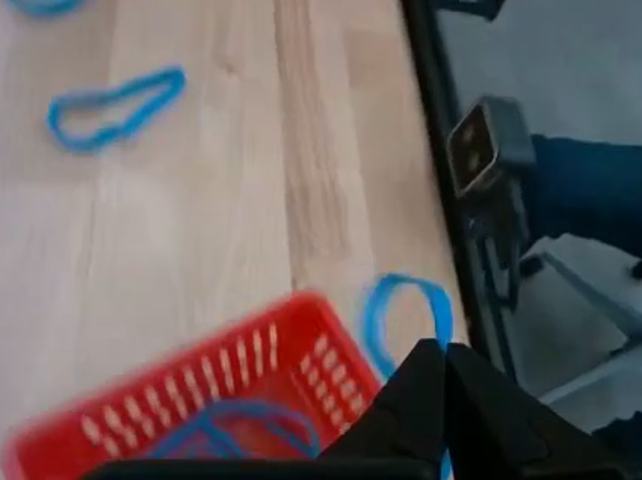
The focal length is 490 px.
[request] If this photo were printed on thin paper and viewed from the front, which side would the blue clip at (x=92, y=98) be on, left or right?
[reply] left
[request] With 12 o'clock as straight ahead, which is closer to the direction of the blue clip for a viewer at the camera looking where it looks: 9 o'clock or 3 o'clock?
[reply] 9 o'clock
